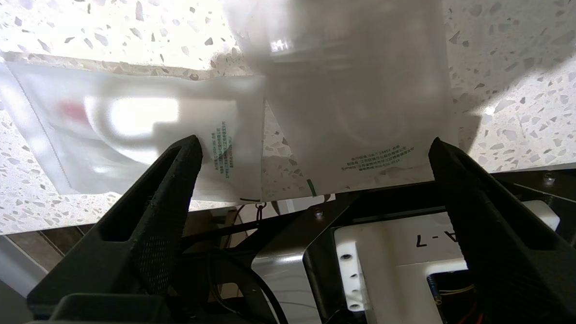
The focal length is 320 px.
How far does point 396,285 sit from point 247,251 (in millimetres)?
139

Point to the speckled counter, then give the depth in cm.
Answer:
[513,59], 11.6 cm

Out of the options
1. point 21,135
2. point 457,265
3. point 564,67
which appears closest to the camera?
point 564,67

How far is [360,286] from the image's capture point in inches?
13.23

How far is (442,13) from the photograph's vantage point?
106mm

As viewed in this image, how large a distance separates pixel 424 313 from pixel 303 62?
0.209 meters

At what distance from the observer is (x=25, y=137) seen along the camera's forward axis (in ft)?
0.450

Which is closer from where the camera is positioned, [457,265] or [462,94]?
[462,94]

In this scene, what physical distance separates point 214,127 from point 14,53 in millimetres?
77

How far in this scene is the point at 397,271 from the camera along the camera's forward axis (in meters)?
0.258

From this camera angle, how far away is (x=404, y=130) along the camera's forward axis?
12.7 cm

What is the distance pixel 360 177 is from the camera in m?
0.143

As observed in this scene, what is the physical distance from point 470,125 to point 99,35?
0.149 m

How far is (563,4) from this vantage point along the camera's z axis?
0.342ft

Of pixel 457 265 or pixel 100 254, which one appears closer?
pixel 100 254

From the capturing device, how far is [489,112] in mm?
129

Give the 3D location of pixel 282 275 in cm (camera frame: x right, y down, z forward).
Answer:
(-0.6, 11.2, 31.2)

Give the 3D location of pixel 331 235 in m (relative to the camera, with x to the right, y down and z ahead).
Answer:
(0.043, 0.073, 0.316)
